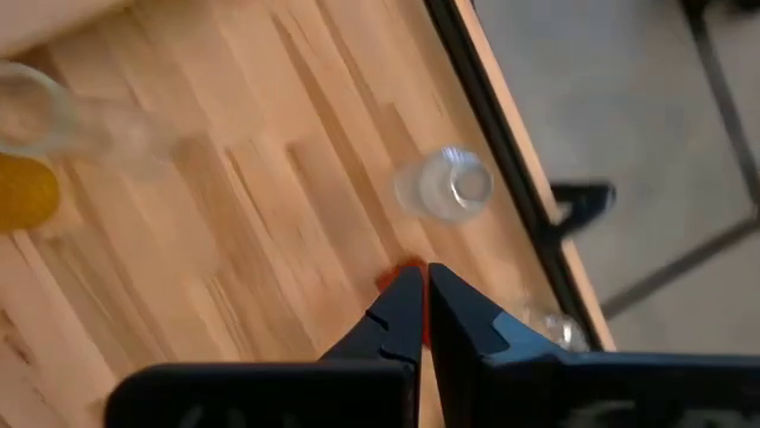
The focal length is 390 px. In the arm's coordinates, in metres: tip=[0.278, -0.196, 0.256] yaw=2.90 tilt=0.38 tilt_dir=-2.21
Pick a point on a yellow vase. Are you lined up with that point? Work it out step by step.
Yellow vase: pixel (30, 192)
Going straight down, the gripper lands at: (355, 231)
Error right in the image ≈ -0.264 m
Error up in the image ≈ 0.033 m
Image right, in the arm's axes = (cos(yaw), sin(yaw)) = (cos(2.90), sin(2.90)) = (-0.971, 0.239)
Image up, in the arm's axes = (-sin(yaw), cos(yaw)) = (-0.239, -0.971)
Move = error right × image right + error up × image up = -0.264 × (-0.971, 0.239) + 0.033 × (-0.239, -0.971) = (0.248, -0.095) m
New position = tip + move = (0.278, -0.196) + (0.248, -0.095) = (0.526, -0.291) m
Length of the move = √(0.248² + (-0.095)²) = 0.266 m
Lined up (within 0.02 m)? 0.266 ≥ 0.02, so no
